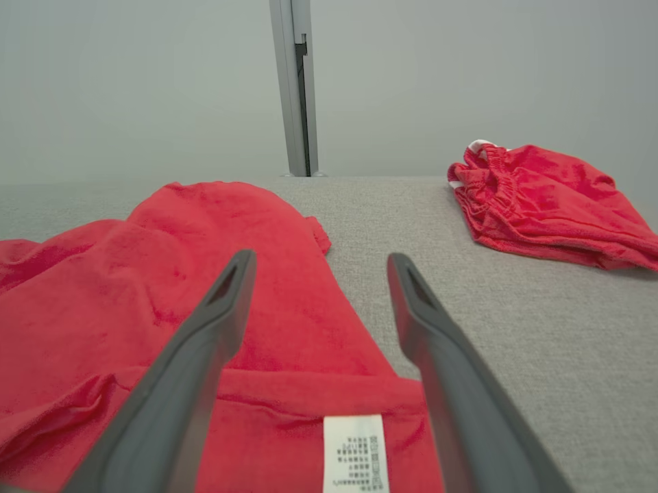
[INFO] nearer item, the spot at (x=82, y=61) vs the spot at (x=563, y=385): spot at (x=563, y=385)
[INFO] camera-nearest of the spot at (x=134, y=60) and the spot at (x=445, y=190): spot at (x=445, y=190)
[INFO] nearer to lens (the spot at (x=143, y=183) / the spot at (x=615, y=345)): spot at (x=615, y=345)
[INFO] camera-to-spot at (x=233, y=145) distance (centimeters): 68.2
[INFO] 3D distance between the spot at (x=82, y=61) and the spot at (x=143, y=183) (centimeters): 40.6
